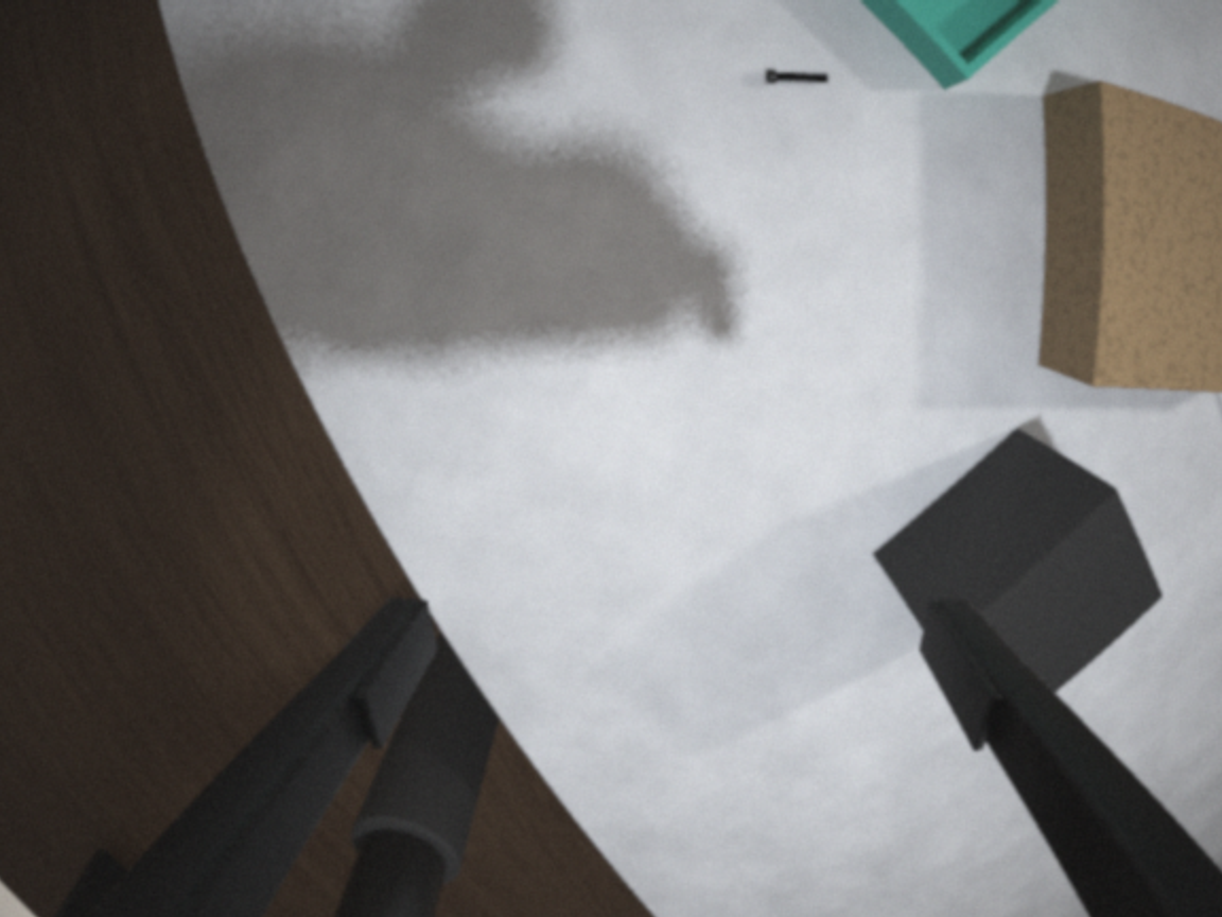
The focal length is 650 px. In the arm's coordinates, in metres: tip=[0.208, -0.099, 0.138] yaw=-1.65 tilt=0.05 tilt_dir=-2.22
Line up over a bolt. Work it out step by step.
Bolt: at (794, 77)
Going straight down, the gripper lands at: (659, 384)
Offset right in the picture ≈ 0.063 m
Offset up in the picture ≈ 0.151 m
Picture right, in the arm's axes = (cos(yaw), sin(yaw)) = (cos(-1.65), sin(-1.65)) = (-0.079, -0.997)
Picture up, in the arm's axes = (-sin(yaw), cos(yaw)) = (0.997, -0.079)
Move = offset right * picture right + offset up * picture up = 0.063 * (-0.079, -0.997) + 0.151 * (0.997, -0.079) = (0.146, -0.075) m
Goal = tip + move = (0.208, -0.099) + (0.146, -0.075) = (0.354, -0.174) m
Length of the move = sqrt(0.146^2 + (-0.075)^2) = 0.164 m
Lined up before moving (within 0.02 m)? 0.164 >= 0.02, so no
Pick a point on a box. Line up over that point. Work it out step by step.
Box: at (1030, 557)
Going straight down, the gripper lands at: (659, 384)
Offset right in the picture ≈ 0.162 m
Offset up in the picture ≈ -0.054 m
Picture right, in the arm's axes = (cos(yaw), sin(yaw)) = (cos(-1.65), sin(-1.65)) = (-0.079, -0.997)
Picture up, in the arm's axes = (-sin(yaw), cos(yaw)) = (0.997, -0.079)
Move = offset right * picture right + offset up * picture up = 0.162 * (-0.079, -0.997) + (-0.054) * (0.997, -0.079) = (-0.067, -0.157) m
Goal = tip + move = (0.208, -0.099) + (-0.067, -0.157) = (0.141, -0.256) m
Length of the move = sqrt((-0.067)^2 + (-0.157)^2) = 0.171 m
Lined up before moving (within 0.02 m)? 0.171 >= 0.02, so no
